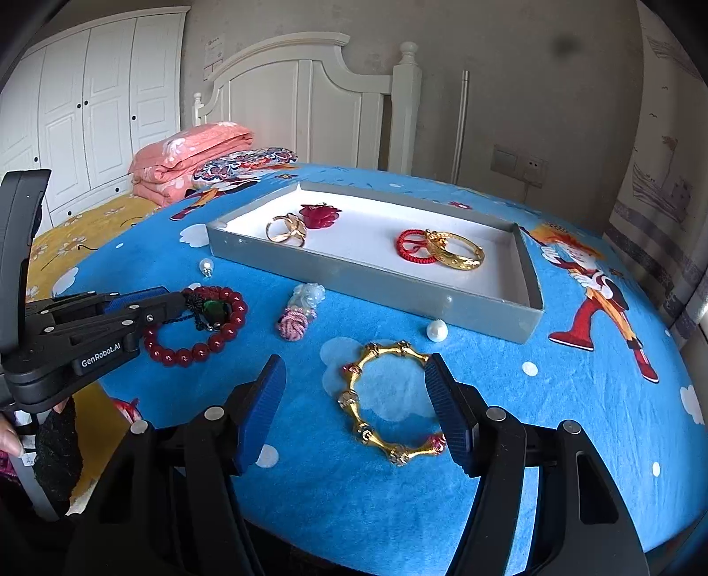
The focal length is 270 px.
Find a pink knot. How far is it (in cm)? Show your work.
Position in the image: (293, 322)
Opposite edges: (283, 338), (301, 311)
Size in the image = sqrt((301 - 283)^2 + (338 - 311)^2) = 32 px
Actual size ≈ 2.0 cm
Depth = focal length * actual size / size in the image = 270 * 2.0 / 32 = 16.9 cm
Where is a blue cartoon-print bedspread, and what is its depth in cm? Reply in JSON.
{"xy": [409, 511], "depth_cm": 8.9}
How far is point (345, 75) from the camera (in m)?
0.753
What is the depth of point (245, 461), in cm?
6.4
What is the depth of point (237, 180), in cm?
47.3
